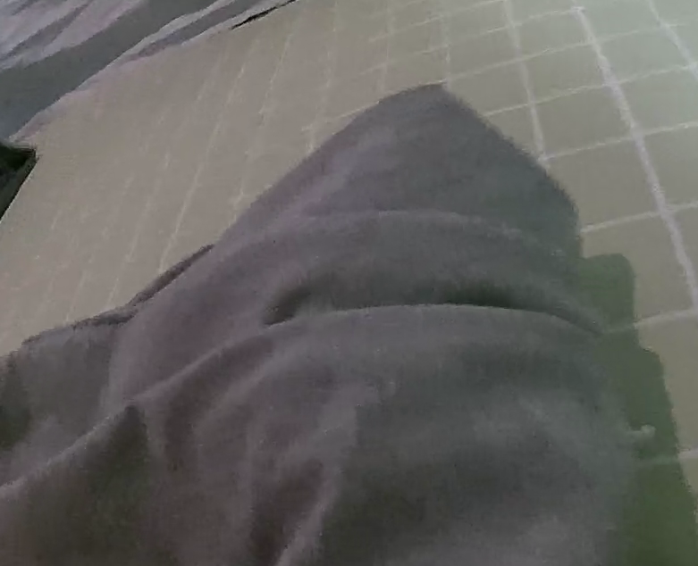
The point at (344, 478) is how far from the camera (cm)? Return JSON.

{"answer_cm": 9.7}

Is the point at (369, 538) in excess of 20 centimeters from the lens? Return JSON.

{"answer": false}

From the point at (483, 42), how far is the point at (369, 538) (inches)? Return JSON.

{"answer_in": 12.1}

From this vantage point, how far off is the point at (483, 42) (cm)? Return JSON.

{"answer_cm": 34.0}

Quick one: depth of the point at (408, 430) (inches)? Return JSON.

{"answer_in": 3.9}

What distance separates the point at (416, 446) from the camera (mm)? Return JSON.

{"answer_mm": 99}

